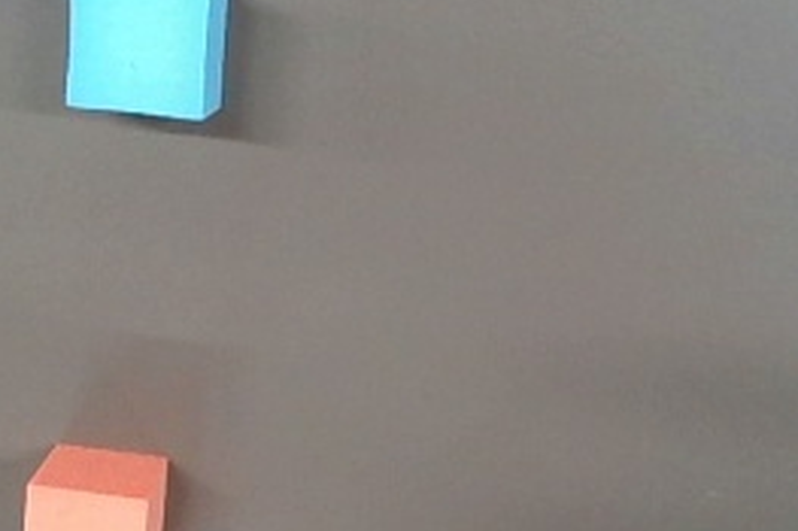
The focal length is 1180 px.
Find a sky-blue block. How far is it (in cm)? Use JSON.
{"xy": [147, 31], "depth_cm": 50.6}
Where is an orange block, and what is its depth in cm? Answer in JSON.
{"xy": [92, 517], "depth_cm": 57.5}
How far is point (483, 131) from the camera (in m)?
0.577
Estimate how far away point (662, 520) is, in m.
0.638
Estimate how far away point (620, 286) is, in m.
0.600
